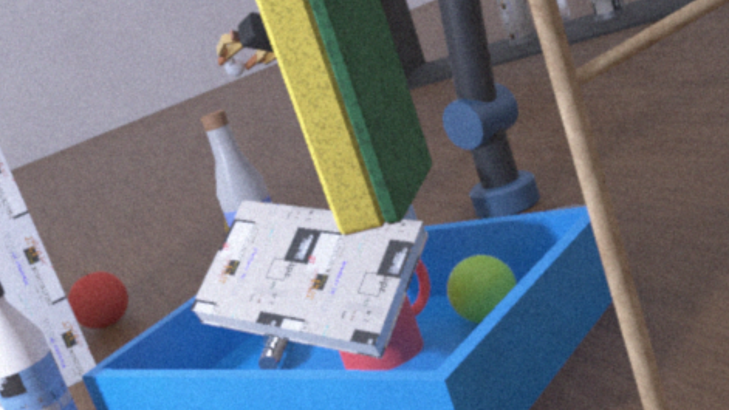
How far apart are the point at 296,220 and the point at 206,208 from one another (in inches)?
38.33

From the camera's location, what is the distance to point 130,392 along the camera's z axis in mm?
836

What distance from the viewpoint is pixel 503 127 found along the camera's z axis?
115.9 centimetres

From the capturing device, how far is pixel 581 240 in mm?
817

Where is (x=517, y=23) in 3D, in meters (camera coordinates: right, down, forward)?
(0.353, -0.423, 2.330)

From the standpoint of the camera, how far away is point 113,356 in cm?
89.5

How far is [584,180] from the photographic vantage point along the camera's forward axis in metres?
0.503

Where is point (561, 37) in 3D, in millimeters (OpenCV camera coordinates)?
(94, -80, 483)

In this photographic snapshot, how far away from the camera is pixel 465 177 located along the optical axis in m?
1.399

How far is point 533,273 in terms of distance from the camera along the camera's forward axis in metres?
0.764

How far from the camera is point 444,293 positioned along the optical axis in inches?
38.42

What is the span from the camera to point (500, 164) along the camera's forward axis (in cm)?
115.8

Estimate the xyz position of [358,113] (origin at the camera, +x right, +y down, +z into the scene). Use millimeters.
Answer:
(-3, -32, 342)
